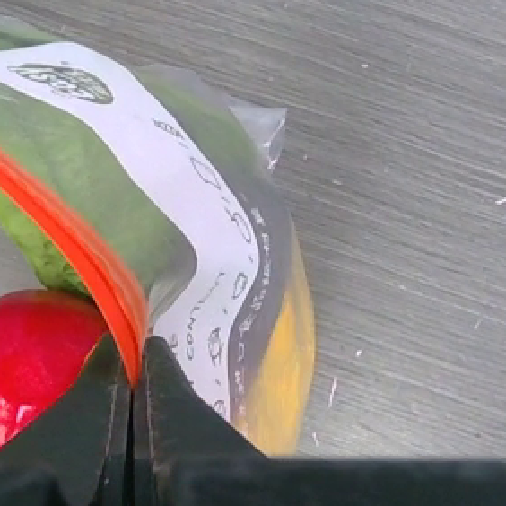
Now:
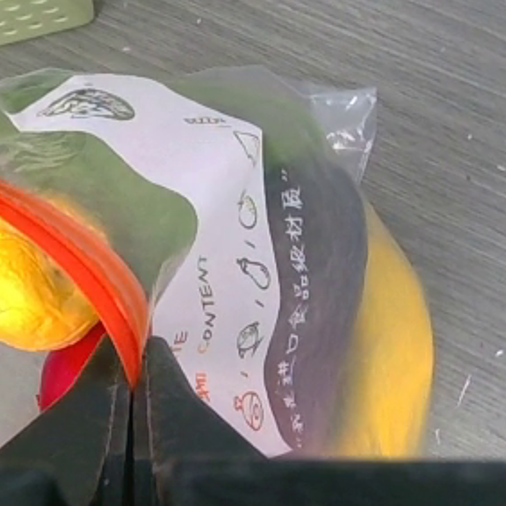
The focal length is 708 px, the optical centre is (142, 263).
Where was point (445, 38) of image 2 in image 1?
[271, 68]
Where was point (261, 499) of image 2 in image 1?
on the gripper
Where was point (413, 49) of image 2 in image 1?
[244, 80]
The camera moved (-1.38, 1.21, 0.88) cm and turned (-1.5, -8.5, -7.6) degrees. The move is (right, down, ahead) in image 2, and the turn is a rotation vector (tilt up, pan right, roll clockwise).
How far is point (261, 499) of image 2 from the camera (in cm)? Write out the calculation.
Same point in image 1: it moves with the camera, so can't triangulate
Depth by eye ~ 3.4 cm
